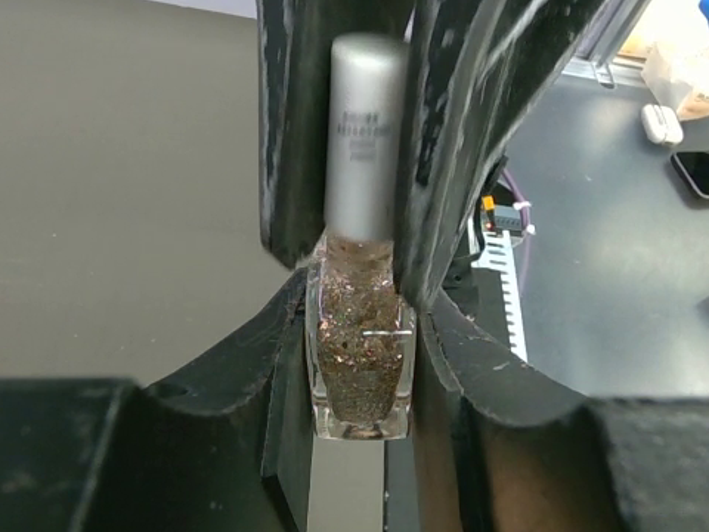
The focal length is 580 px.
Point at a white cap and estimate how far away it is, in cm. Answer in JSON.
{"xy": [370, 62], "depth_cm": 7.8}
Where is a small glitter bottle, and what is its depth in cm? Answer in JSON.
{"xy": [359, 324], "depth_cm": 10.3}
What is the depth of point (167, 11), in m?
0.721
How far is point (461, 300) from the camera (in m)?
0.537
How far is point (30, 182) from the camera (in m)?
0.537
